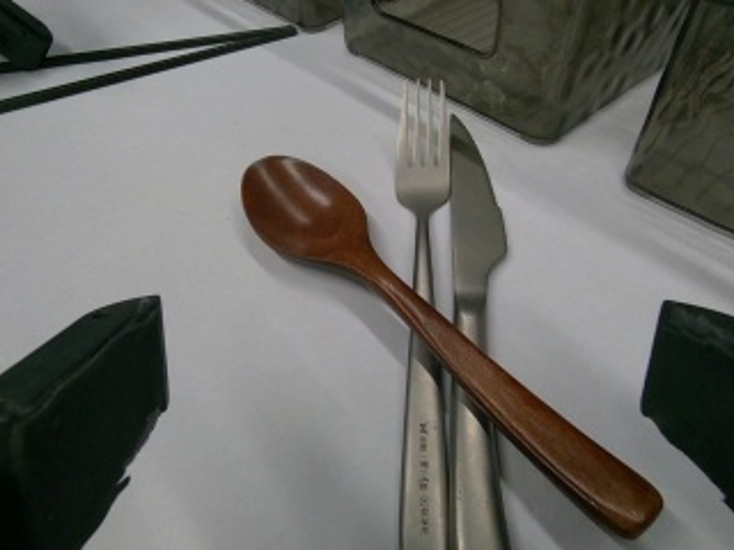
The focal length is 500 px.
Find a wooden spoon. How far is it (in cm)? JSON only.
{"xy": [308, 216], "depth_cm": 18.6}
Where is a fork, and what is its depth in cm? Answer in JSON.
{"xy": [423, 184], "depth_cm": 21.4}
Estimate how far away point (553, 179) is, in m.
0.211
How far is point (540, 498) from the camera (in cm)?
13.2
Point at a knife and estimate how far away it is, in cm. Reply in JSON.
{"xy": [475, 509], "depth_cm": 12.9}
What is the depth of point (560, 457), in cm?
12.2
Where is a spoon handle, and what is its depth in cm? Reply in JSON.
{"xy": [615, 493], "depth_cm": 11.4}
